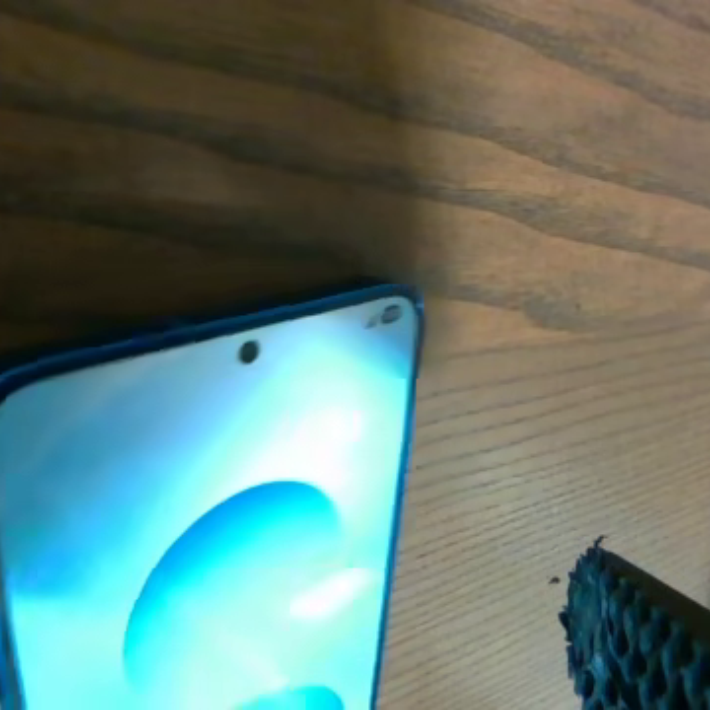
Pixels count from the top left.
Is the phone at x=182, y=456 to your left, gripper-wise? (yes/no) yes
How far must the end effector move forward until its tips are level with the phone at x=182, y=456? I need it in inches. 0.2
